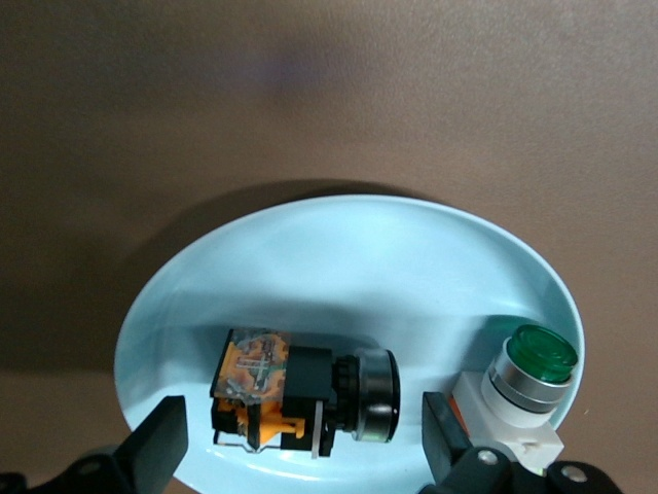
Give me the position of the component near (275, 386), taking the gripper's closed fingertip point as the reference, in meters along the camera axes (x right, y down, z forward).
(-0.010, -0.014, -0.023)
